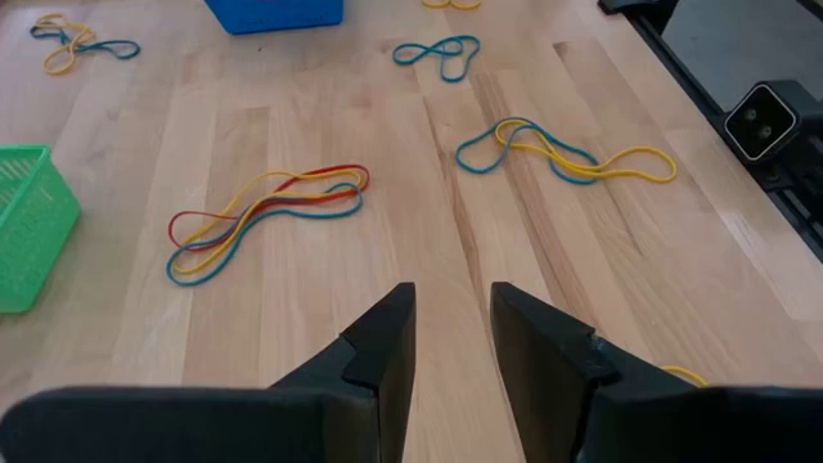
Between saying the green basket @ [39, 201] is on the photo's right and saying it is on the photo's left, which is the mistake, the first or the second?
the first
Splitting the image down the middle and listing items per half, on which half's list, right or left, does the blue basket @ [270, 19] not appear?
right
